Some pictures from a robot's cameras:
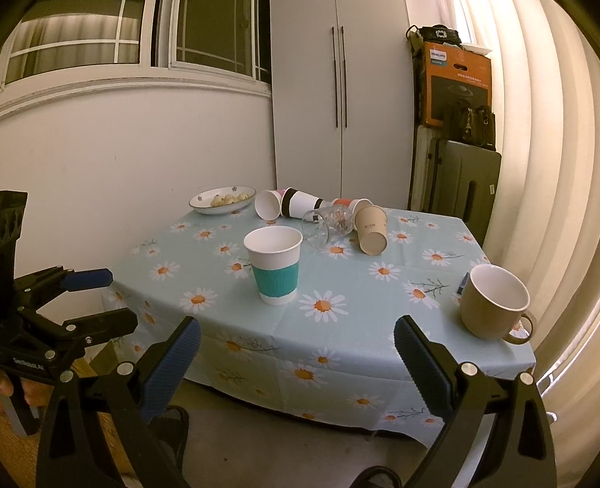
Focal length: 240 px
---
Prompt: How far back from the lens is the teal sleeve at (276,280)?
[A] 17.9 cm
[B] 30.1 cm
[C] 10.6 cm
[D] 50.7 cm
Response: B

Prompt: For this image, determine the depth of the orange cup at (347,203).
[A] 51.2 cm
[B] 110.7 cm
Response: A

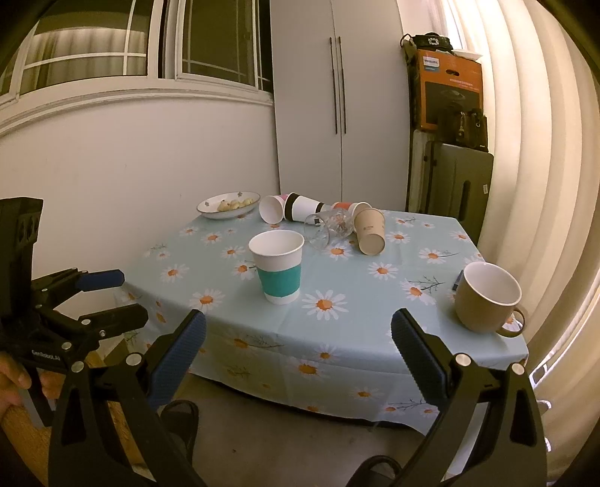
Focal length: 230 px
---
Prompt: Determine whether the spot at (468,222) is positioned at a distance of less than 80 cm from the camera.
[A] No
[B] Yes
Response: A

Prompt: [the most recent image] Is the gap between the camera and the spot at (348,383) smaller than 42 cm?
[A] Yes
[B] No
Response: A

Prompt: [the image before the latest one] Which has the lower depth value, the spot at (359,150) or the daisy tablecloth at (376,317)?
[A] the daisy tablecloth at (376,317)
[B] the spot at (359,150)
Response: A

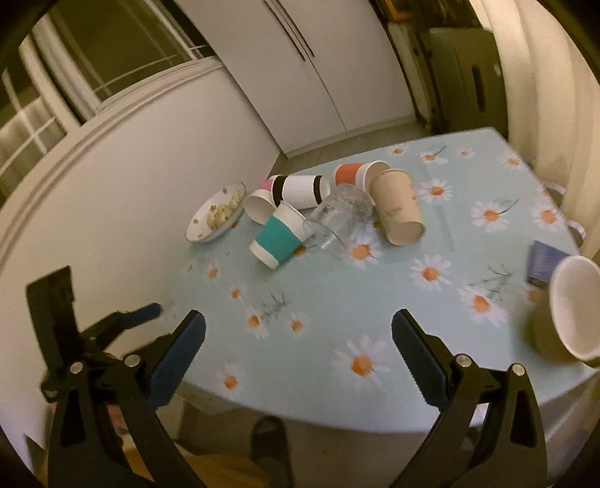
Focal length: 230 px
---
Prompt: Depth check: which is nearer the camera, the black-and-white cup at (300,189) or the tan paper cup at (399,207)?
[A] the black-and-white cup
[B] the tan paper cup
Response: B

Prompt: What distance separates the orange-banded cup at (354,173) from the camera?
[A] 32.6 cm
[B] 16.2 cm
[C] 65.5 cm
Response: A

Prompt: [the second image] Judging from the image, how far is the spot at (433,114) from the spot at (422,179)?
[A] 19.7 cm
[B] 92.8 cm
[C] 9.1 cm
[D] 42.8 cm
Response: D

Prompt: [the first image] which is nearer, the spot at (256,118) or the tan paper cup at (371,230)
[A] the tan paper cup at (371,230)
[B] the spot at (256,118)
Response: A

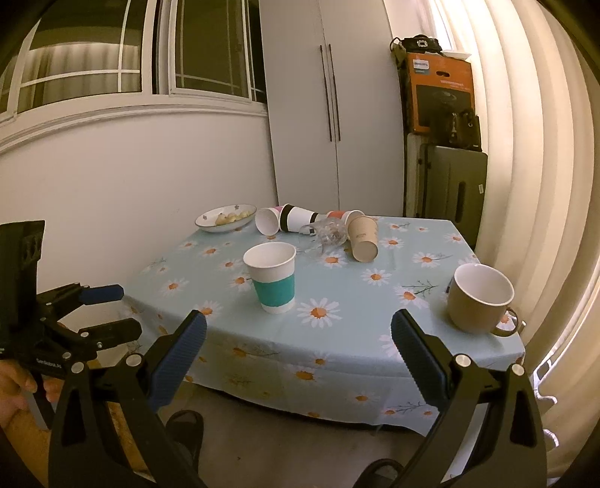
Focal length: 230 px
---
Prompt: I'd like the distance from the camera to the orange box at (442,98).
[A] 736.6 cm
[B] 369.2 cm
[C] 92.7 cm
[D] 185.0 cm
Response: C

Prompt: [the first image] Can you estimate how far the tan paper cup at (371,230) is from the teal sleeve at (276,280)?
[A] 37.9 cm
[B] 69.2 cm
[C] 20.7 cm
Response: C

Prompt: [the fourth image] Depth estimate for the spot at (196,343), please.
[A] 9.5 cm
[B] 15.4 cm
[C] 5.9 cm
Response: A

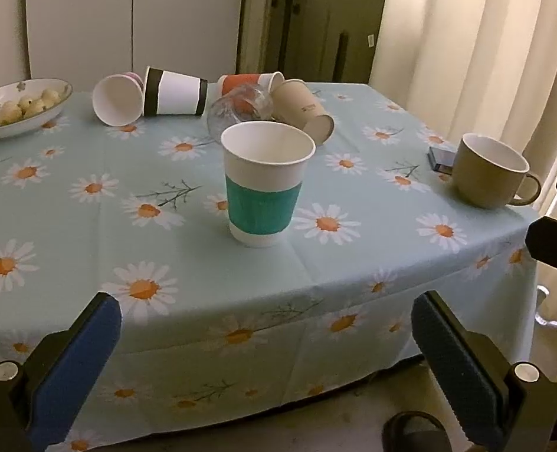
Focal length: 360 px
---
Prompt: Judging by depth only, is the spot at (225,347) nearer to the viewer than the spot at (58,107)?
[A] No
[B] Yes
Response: B

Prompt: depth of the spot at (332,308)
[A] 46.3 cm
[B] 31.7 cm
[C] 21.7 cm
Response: B

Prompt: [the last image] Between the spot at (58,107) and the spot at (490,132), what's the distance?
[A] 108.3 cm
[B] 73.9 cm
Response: A

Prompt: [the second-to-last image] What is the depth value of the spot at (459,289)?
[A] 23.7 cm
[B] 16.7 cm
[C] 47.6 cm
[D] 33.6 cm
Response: A

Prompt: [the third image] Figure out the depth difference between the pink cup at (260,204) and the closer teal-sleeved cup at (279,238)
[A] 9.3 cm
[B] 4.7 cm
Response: A

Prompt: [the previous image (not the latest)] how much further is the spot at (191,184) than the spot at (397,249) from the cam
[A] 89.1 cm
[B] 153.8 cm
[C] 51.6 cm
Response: C

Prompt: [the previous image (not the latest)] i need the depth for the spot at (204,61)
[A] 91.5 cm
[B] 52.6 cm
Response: A

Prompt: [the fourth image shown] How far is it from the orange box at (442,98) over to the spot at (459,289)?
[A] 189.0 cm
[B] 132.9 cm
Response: B

